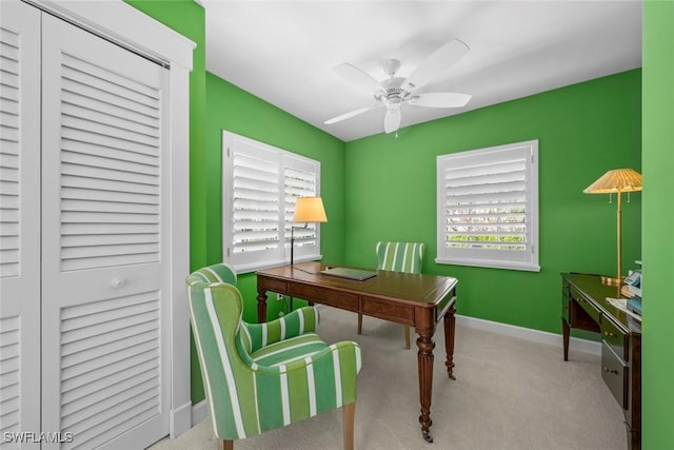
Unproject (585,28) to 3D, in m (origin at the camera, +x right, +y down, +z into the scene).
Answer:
(1.76, -1.39, 1.79)

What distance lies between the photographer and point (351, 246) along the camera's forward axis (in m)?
4.13

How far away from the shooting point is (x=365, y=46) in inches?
77.8

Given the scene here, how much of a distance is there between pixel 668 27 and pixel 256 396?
81.2 inches

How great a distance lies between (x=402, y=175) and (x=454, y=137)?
2.58ft

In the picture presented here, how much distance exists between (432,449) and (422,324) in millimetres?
691

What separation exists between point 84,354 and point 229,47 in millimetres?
2205

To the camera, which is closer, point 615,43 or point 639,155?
point 615,43

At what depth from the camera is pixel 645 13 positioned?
101 centimetres

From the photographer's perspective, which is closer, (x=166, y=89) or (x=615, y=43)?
(x=166, y=89)

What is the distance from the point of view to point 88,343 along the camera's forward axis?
3.94 ft

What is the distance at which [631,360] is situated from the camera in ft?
3.63

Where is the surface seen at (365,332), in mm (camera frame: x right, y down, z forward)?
(338, 1253, 2939)

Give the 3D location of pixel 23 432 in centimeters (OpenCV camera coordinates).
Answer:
(-129, 85, 104)

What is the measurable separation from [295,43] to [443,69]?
1.12m

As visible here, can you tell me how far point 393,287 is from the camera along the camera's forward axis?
182 centimetres

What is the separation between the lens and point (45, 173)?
1.08 meters

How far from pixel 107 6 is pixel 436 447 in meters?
2.86

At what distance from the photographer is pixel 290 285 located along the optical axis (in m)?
2.14

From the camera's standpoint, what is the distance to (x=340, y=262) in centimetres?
414

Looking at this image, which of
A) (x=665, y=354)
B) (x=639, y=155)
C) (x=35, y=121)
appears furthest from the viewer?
(x=639, y=155)

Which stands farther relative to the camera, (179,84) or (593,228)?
(593,228)

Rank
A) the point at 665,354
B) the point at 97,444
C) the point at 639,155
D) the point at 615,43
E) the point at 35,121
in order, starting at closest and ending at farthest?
the point at 665,354, the point at 35,121, the point at 97,444, the point at 615,43, the point at 639,155
